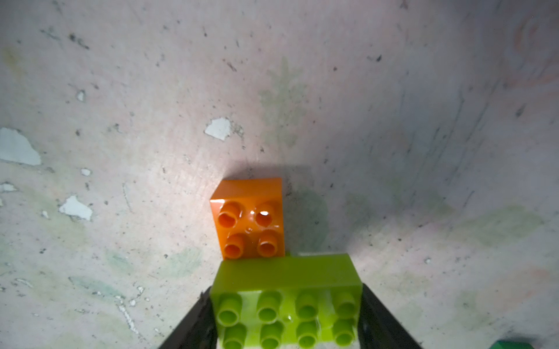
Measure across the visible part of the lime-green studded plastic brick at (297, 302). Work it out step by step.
Real span ≈ 5.9 cm
Edge pixels: (213, 306), (360, 300)
Span in pixels = √((360 - 213)² + (306 - 300)²) = 147 px
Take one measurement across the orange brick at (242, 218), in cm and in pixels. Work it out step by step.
Real span ≈ 3.0 cm
Edge pixels: (214, 220), (282, 216)
Span in pixels = √((282 - 214)² + (220 - 216)²) = 68 px
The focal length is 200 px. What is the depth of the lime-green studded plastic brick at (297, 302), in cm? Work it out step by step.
Depth = focal length × real span / span in pixels = 200 × 5.9 / 147 = 8.0 cm
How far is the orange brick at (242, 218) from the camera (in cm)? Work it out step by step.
Depth = focal length × real span / span in pixels = 200 × 3.0 / 68 = 8.8 cm
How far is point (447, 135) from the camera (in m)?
0.10
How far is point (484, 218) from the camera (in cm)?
11.5
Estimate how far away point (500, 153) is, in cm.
10.0
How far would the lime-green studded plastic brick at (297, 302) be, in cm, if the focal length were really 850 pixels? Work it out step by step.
Depth = focal length × real span / span in pixels = 850 × 5.9 / 147 = 34.1 cm
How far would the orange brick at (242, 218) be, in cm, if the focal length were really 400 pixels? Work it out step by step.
Depth = focal length × real span / span in pixels = 400 × 3.0 / 68 = 17.6 cm
